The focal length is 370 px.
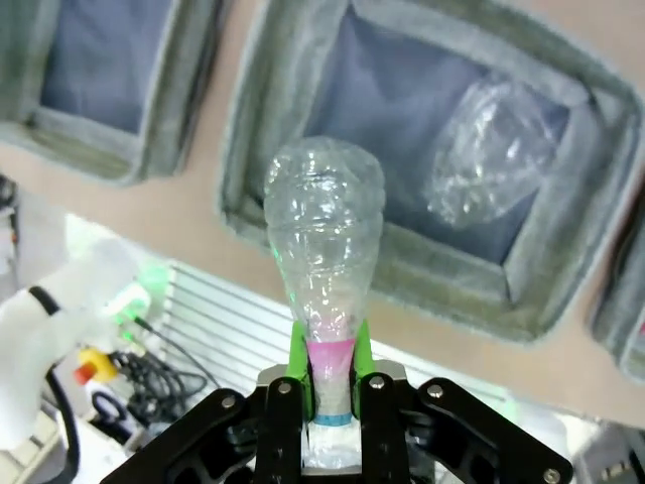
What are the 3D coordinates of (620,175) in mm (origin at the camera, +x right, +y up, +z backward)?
(221, 55, -202)

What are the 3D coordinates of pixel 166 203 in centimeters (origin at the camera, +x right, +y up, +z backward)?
(-15.8, 5.0, -35.9)

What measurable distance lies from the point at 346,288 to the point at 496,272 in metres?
0.240

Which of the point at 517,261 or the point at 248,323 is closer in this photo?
the point at 517,261

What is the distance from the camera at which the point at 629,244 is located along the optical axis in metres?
0.262

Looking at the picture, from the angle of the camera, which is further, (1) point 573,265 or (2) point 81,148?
(2) point 81,148

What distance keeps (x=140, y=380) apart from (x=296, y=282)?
0.674m

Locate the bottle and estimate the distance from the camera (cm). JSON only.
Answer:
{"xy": [326, 221], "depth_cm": 12.1}

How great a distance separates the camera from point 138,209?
36.9 centimetres

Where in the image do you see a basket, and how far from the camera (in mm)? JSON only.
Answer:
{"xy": [443, 282], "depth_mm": 317}

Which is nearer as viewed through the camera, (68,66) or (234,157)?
(234,157)

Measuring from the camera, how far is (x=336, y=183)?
0.398 ft

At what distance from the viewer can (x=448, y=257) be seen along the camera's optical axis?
31.4 centimetres

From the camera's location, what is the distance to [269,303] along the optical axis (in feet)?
1.782

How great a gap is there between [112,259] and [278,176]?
1.727 ft

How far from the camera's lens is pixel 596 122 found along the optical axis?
232 mm

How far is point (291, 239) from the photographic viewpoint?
124 mm

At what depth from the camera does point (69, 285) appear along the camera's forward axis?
452 millimetres

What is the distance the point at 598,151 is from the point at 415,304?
0.199 meters
